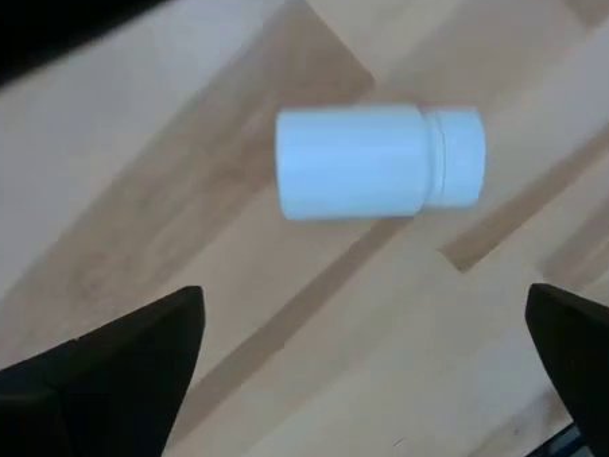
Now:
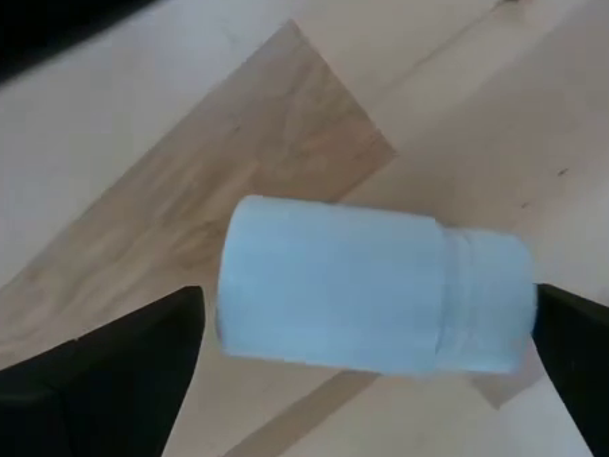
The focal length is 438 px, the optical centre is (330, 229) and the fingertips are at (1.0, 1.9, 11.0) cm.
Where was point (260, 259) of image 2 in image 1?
[302, 151]
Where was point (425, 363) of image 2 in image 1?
[416, 203]
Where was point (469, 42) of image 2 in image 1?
out of view
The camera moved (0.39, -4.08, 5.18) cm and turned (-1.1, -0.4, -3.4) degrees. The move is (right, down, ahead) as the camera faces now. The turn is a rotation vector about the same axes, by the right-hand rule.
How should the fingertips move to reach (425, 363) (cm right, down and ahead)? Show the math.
Same point in image 1: (416, 203)
Lens distortion: small
With the camera's turn undone = (416, 203) rotated by (1.1, 0.4, 3.4) degrees = (421, 200)
Disparity in y = 200 - 363 = -163 px
Pixels from centre = 200 - 229 = -29 px
Depth = (focal length × move down - pixels from centre × move ahead) / disparity = (438 × (-4.08) - (-29) × 5.18) / (-163) = (-1787.04 - (-150.22)) / (-163) = -1636.82 / (-163) = 10.0 cm
Right of the camera = (x - centre x) × depth / focal length = (425 - 330) × 10.0 / 438 = 2.2 cm
Down from the camera = (y - centre y) × depth / focal length = (363 - 229) × 10.0 / 438 = 3.1 cm
From the fingertips = (right, down, depth) - fingertips = (2.2, 3.1, 10.0) - (1.0, 1.9, 11.0) = (1.2, 1.2, -1.0) cm
Between the fingers? yes
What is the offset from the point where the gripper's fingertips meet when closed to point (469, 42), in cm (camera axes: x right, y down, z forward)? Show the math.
Same point in image 1: out of view, so can't triangulate
Depth ≈ 11.7 cm
Right of the camera = (x - centre x) × depth / focal length = (469 - 330) × 11.7 / 438 = 3.7 cm
Down from the camera = (y - centre y) × depth / focal length = (42 - 229) × 11.7 / 438 = -5.0 cm
From the fingertips = (right, down, depth) - fingertips = (3.7, -5.0, 11.7) - (1.0, 1.9, 11.0) = (2.7, -6.9, 0.7) cm
Between the fingers? no
